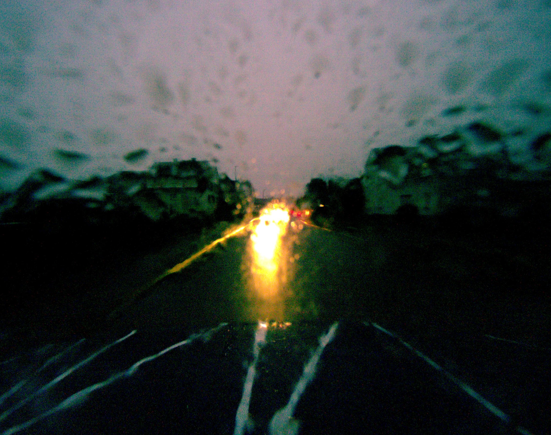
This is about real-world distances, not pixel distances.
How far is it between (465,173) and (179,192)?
32.9m

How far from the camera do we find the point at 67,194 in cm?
3594

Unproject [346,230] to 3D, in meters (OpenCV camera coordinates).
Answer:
(5.44, 1.01, 17.15)

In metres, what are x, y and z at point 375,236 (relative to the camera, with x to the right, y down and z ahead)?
(6.34, 1.22, 14.21)

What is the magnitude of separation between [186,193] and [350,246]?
1104 inches

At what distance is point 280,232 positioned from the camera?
55.4 feet

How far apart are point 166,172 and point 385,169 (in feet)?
102

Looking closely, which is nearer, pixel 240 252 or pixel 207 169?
pixel 240 252

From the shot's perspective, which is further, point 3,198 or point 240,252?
point 3,198

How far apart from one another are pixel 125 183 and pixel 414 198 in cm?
4055

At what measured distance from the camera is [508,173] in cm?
1782

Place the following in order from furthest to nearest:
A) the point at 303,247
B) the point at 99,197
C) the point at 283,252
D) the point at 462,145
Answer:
the point at 99,197, the point at 462,145, the point at 303,247, the point at 283,252

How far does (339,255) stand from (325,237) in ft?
18.1

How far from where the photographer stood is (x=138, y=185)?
33938mm

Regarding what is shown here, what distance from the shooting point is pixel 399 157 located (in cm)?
2635

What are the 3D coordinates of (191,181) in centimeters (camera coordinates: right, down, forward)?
(-1291, -549, 3216)

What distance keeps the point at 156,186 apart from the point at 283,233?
2551 centimetres

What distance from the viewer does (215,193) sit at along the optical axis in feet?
121

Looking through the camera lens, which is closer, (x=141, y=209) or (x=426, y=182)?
(x=426, y=182)

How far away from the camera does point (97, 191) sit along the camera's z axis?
142 ft

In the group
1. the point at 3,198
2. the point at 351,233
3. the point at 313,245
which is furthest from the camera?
the point at 3,198

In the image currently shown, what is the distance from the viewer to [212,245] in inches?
404

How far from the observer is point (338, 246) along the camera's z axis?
10.5 metres
